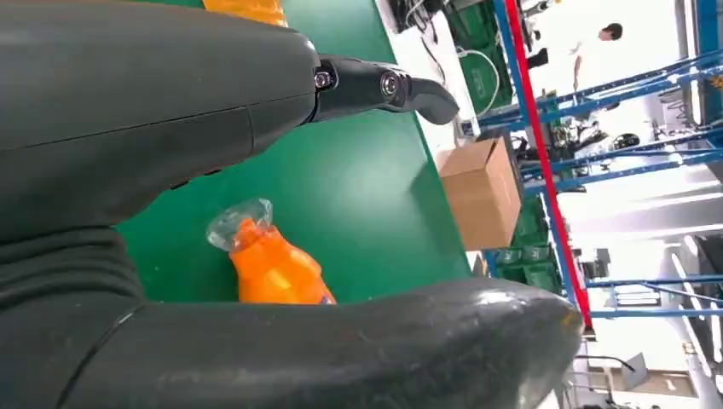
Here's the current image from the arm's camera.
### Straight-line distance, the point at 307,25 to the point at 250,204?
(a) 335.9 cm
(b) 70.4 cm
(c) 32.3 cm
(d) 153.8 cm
(c) 32.3 cm

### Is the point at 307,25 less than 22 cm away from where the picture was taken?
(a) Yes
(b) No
(b) No

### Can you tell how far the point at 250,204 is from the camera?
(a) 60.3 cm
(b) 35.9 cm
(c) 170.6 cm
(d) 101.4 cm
(b) 35.9 cm

